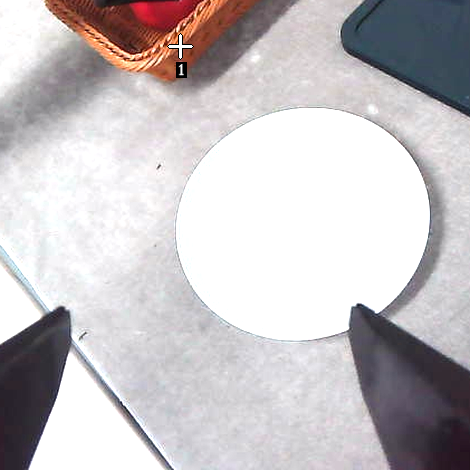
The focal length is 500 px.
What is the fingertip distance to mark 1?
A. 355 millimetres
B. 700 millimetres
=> A
